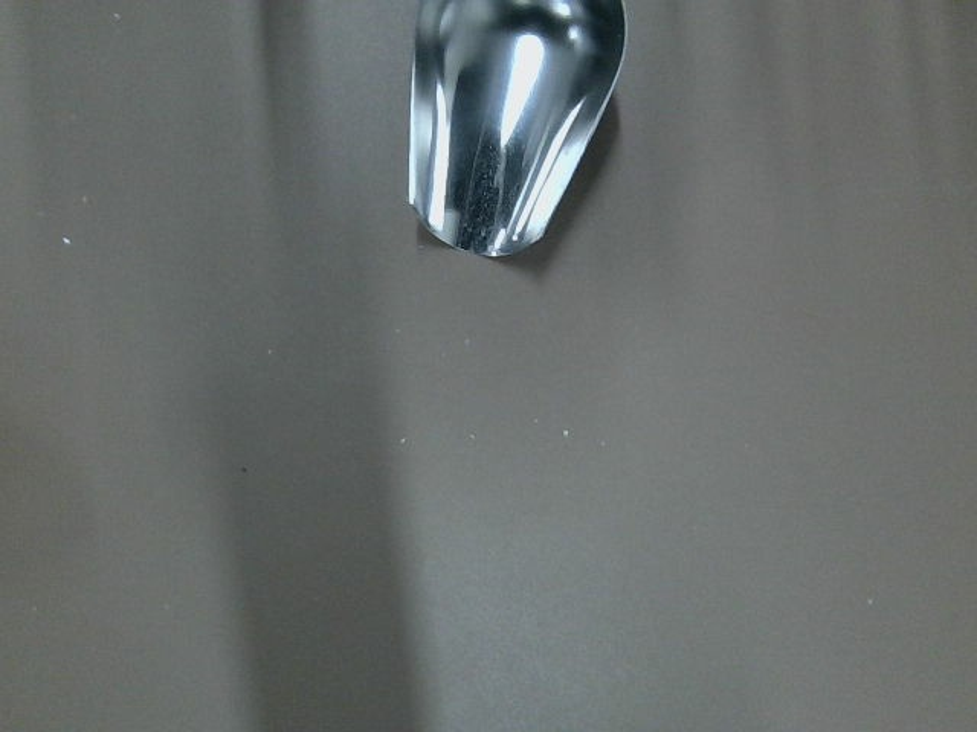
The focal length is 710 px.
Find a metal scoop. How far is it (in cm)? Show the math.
Pixel: (513, 75)
Endpoints: (411, 122), (594, 129)
Apparent span = √((594 - 411)² + (129 - 122)²) = 183 px
True span ≈ 8.6 cm
Depth = focal length · true span / apparent span = 710 · 8.6 / 183 = 33.4 cm
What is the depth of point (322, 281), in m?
0.36
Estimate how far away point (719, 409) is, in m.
0.36
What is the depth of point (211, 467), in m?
0.36
